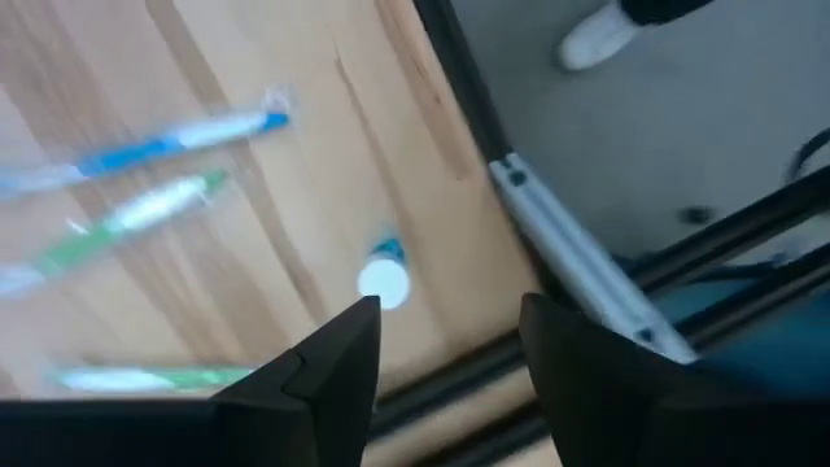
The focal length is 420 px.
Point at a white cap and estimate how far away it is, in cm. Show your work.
Pixel: (384, 276)
Endpoints: (364, 268), (407, 296)
Apparent size = sqrt((407 - 364)**2 + (296 - 268)**2) = 51 px
True size ~ 2.2 cm
Depth = focal length * true size / apparent size = 420 * 2.2 / 51 = 18.1 cm
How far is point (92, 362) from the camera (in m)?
0.254
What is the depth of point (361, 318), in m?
0.089
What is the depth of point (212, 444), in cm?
3.5
